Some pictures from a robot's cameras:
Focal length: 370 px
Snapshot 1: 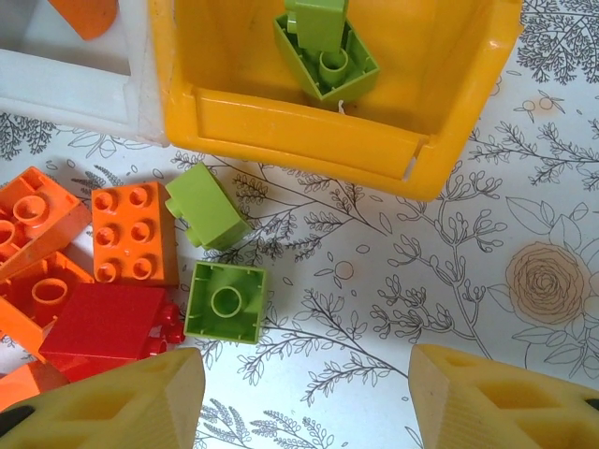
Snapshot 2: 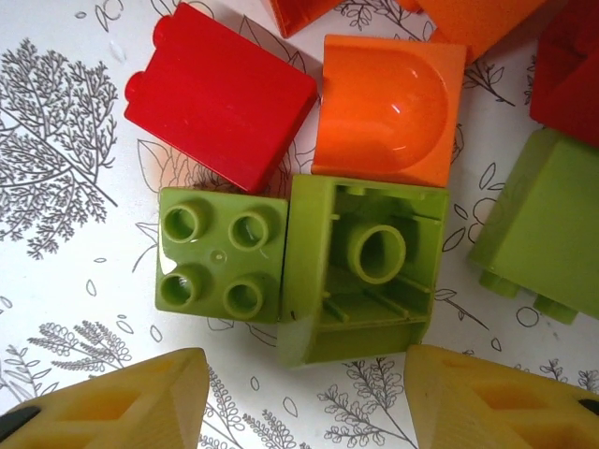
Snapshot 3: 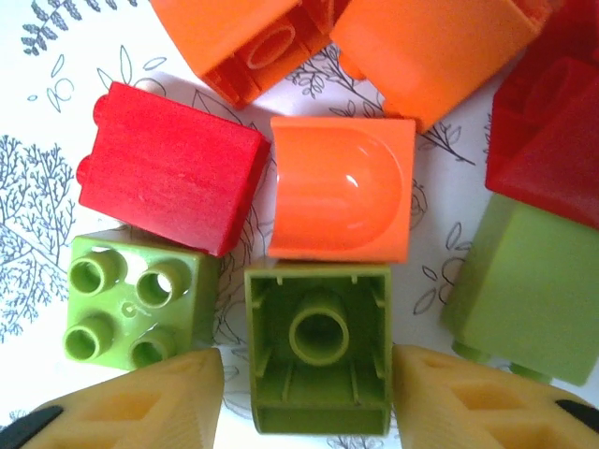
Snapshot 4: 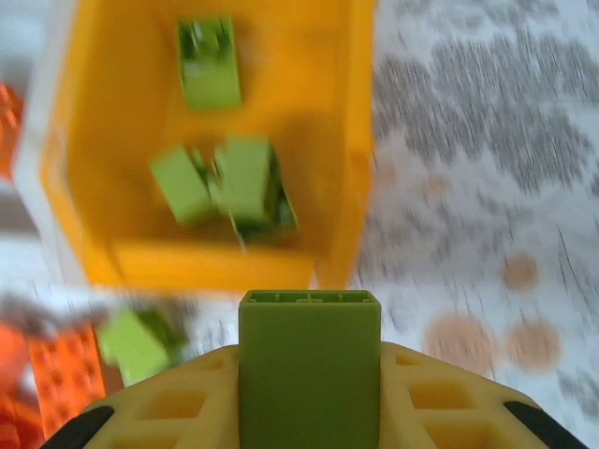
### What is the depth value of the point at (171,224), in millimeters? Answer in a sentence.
The point at (171,224) is at a depth of 205 mm.

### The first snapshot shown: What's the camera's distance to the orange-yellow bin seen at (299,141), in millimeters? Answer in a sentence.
The orange-yellow bin seen at (299,141) sits 150 mm from the camera.

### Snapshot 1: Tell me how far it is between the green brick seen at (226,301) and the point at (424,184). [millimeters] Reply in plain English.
Straight-line distance, the green brick seen at (226,301) to the point at (424,184): 99 mm.

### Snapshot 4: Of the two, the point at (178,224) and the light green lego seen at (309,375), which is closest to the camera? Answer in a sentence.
In the depth comparison of the point at (178,224) and the light green lego seen at (309,375), the closer one is the light green lego seen at (309,375).

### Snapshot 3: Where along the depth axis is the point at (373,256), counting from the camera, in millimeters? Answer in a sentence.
The point at (373,256) appears at a camera distance of 82 mm.

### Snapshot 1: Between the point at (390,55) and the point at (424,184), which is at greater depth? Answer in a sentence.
Of the point at (390,55) and the point at (424,184), the camera is farther from the point at (390,55).

